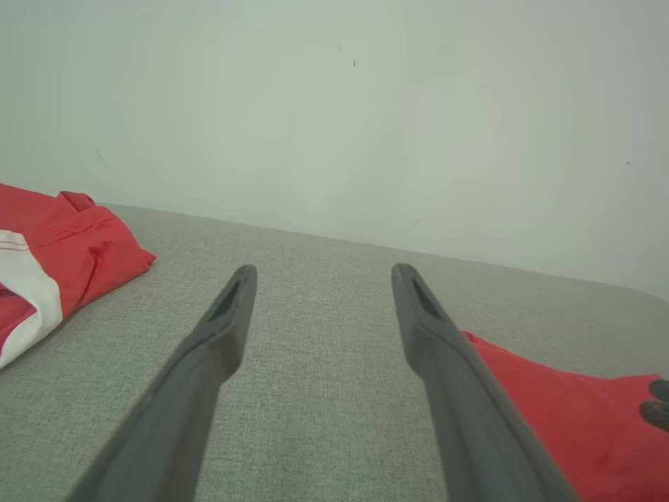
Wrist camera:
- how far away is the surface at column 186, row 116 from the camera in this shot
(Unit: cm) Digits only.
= 57.4
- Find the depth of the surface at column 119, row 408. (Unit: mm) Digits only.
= 194
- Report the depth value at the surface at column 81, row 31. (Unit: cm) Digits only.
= 51.2
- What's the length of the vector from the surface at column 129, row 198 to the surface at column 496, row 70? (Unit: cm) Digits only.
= 69.6
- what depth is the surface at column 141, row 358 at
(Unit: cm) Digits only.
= 22.8
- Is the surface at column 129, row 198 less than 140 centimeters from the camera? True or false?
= true
